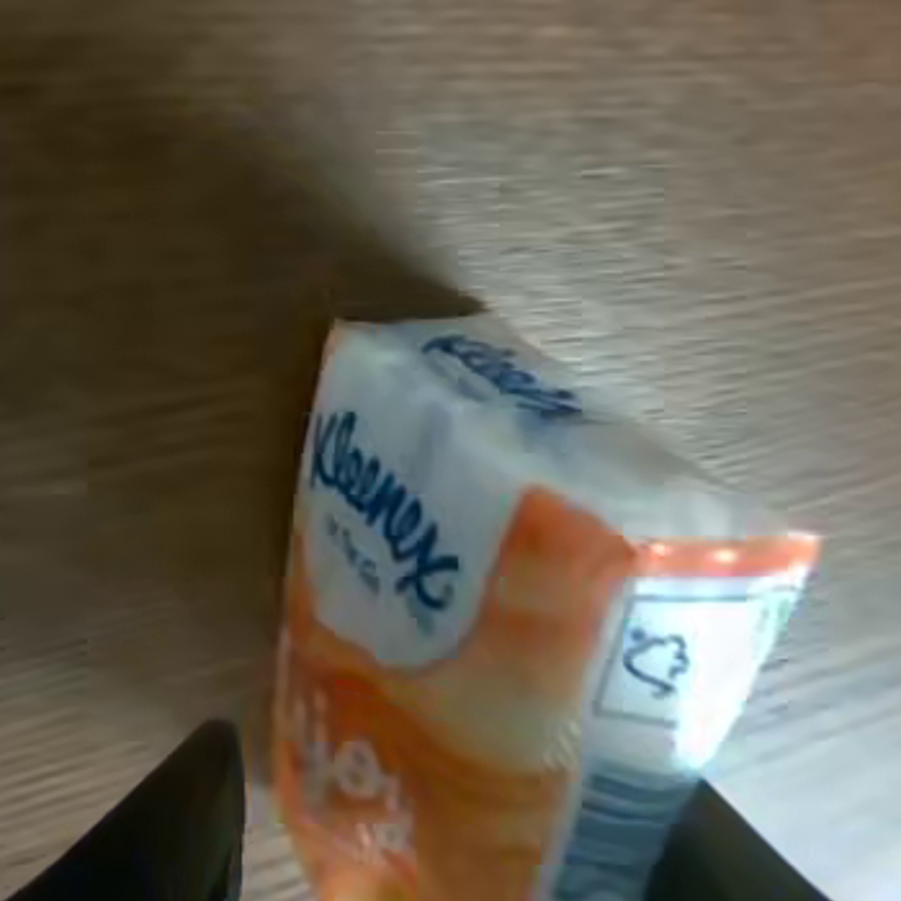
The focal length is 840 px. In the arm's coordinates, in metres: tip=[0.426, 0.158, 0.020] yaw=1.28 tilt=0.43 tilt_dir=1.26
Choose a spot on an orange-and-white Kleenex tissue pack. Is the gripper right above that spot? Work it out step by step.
Orange-and-white Kleenex tissue pack: at (482, 644)
Spot straight below the gripper: (407, 767)
Offset right in the image ≈ 0.000 m
Offset up in the image ≈ 0.028 m
Image right, in the arm's axes = (cos(yaw), sin(yaw)) = (cos(1.28), sin(1.28)) = (0.287, 0.958)
Image up, in the arm's axes = (-sin(yaw), cos(yaw)) = (-0.958, 0.287)
Move = offset right · image right + offset up · image up = 0.000 · (0.287, 0.958) + 0.028 · (-0.958, 0.287) = (-0.027, 0.008) m
Goal = tip + move = (0.426, 0.158) + (-0.027, 0.008) = (0.399, 0.166) m
Distance to move = √((-0.027)² + 0.008²) = 0.028 m
Lined up (within 0.02 m)? 0.028 ≥ 0.02, so no
